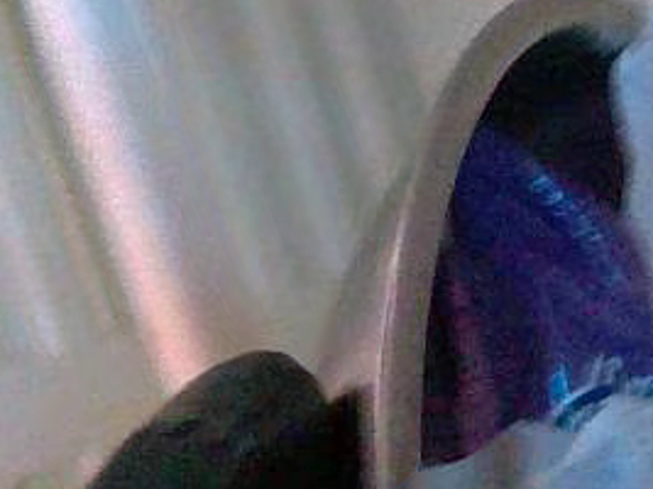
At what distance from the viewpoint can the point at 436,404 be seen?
0.099 metres

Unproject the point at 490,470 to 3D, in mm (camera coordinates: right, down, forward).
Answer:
(16, 23, 98)

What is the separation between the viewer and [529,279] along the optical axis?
0.354ft

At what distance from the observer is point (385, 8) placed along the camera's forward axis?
0.386 meters

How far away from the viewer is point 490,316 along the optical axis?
4.16 inches

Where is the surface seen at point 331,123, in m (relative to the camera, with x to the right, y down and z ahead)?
(0.002, -0.042, 0.354)

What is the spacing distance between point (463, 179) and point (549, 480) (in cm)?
3.5

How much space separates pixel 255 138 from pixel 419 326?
0.235 metres

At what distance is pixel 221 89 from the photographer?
1.060ft

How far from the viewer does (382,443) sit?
9.2 centimetres

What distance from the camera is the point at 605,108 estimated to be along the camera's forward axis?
5.18 inches

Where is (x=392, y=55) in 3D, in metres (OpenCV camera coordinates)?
(0.025, -0.071, 0.384)

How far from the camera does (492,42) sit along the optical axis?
0.399ft

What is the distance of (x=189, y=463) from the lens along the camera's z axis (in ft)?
0.242
